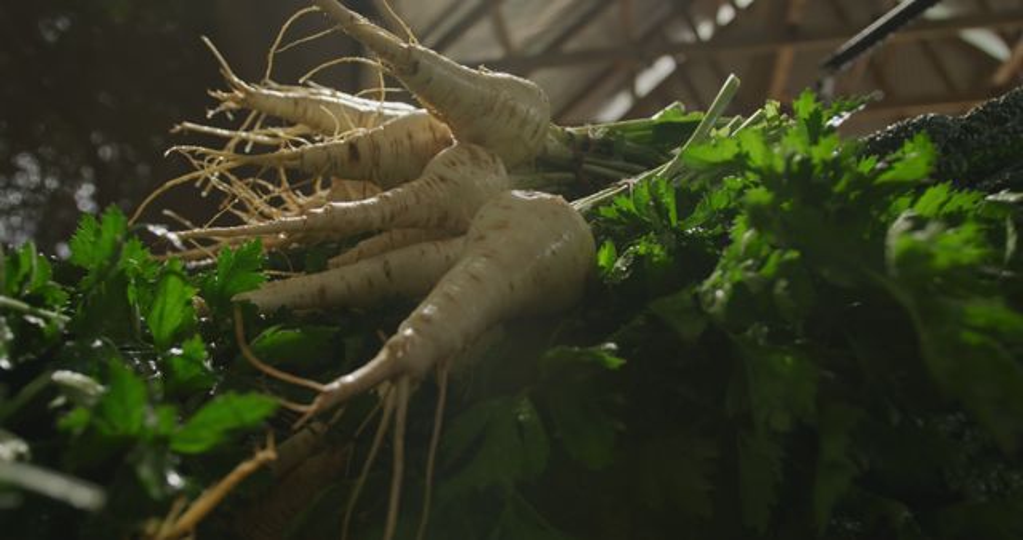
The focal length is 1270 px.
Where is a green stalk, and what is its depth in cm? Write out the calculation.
Pixel: (678, 157)
Edge pixels: (582, 213), (739, 83)
Apparent size = sqrt((739 - 582)^2 + (213 - 83)^2) = 204 px
Actual size ≈ 11.4 cm
Depth = focal length * actual size / apparent size = 1270 * 11.4 / 204 = 71.0 cm
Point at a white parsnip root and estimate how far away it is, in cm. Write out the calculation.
Pixel: (398, 205)
Edge pixels: (181, 237), (507, 176)
Apparent size = sqrt((507 - 181)^2 + (237 - 176)^2) = 332 px
Actual size ≈ 17.3 cm
Depth = focal length * actual size / apparent size = 1270 * 17.3 / 332 = 66.2 cm
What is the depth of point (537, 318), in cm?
61.9
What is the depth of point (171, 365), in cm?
53.9
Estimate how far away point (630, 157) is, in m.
0.781
